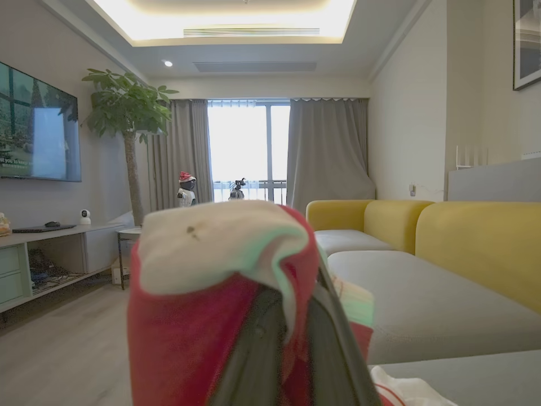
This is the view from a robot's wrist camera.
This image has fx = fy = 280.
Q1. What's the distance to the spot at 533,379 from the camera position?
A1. 19.0 inches

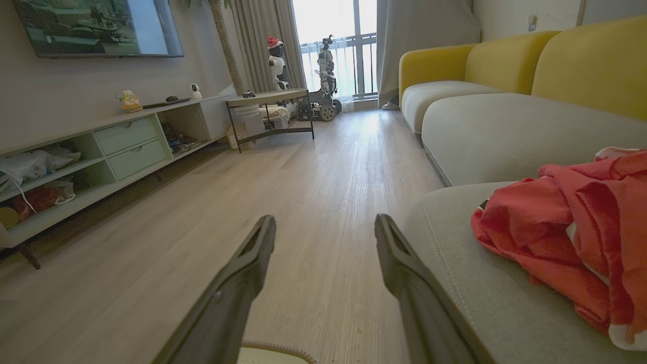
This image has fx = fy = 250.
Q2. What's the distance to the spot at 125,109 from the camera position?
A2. 68.5 inches

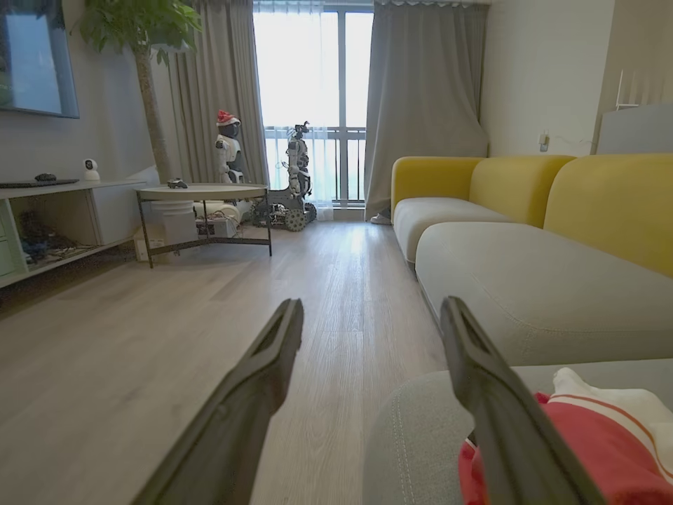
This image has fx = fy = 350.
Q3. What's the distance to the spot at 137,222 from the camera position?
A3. 88.2 inches

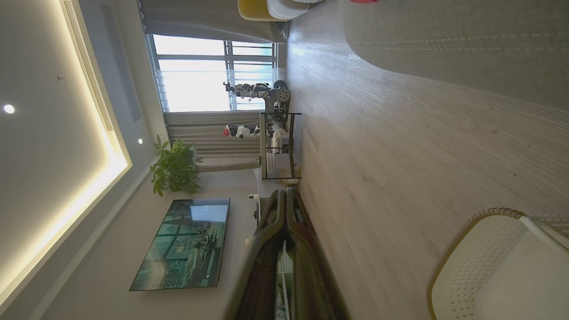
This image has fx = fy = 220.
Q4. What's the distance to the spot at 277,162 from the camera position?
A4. 99.1 inches

